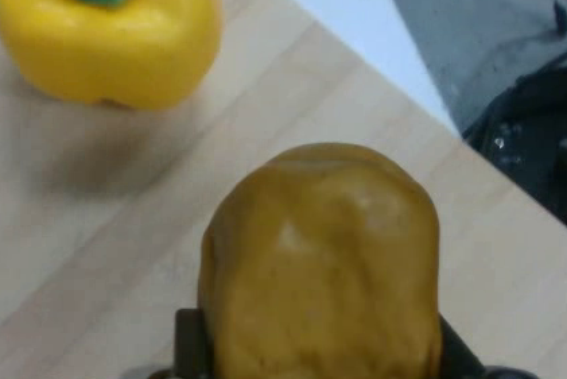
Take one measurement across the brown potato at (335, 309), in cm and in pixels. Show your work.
True span ≈ 4.6 cm
Edge pixels: (202, 309), (437, 309)
Span in the image = 437 − 202 = 235 px
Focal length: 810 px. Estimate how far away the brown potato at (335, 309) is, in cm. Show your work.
Distance from the camera = focal length × true span ÷ span in the image = 810 × 4.6 ÷ 235 = 15.9 cm
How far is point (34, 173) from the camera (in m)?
0.31
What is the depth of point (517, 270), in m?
0.29
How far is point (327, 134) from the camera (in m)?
0.31
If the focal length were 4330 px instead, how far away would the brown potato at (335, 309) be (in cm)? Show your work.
Distance from the camera = focal length × true span ÷ span in the image = 4330 × 4.6 ÷ 235 = 84.8 cm
